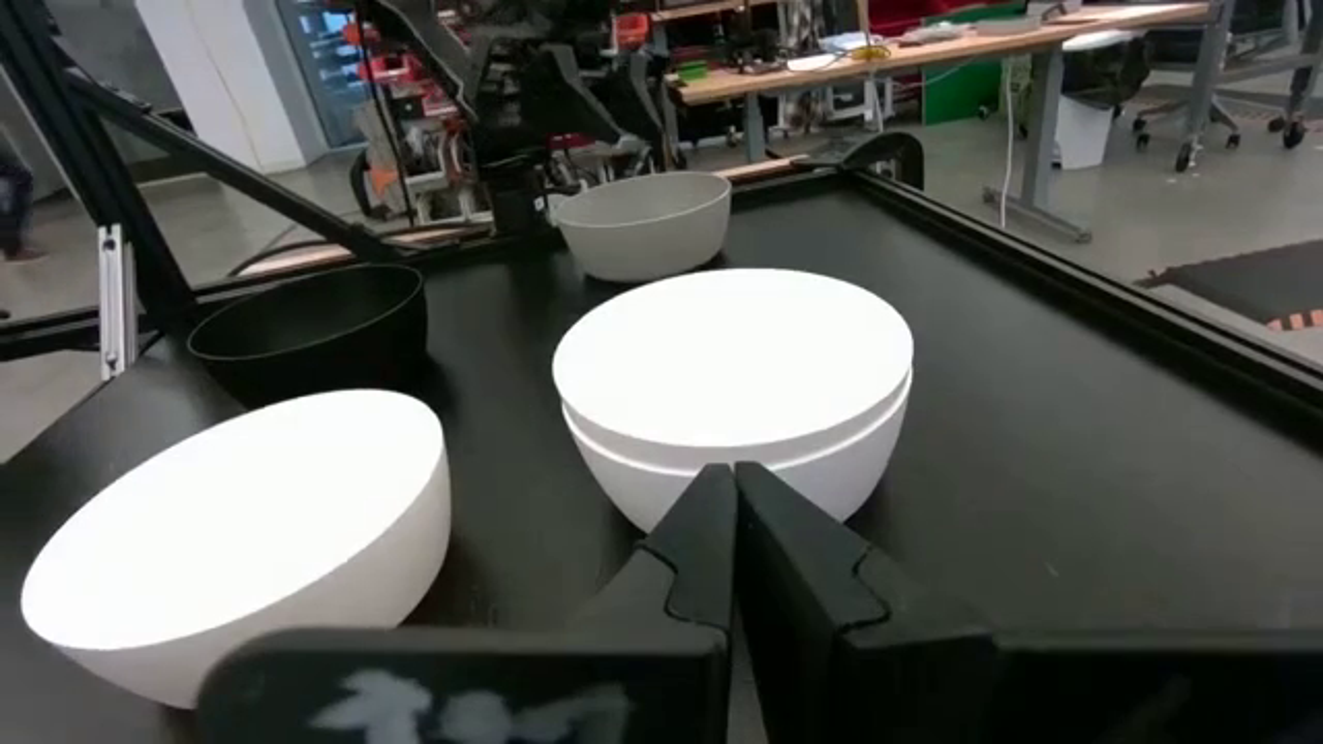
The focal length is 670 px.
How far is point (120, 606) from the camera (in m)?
0.264
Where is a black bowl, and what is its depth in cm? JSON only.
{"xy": [286, 323], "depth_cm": 52.6}
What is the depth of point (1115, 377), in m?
0.365
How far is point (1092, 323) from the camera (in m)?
0.413
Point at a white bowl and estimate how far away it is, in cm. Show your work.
Location: (664, 230)
Edges: (570, 247), (728, 207)
Size in pixels = sqrt((728 - 570)^2 + (247 - 207)^2) = 163 px
True size ≈ 13.8 cm
Depth = focal length * true size / size in pixels = 670 * 13.8 / 163 = 56.7 cm
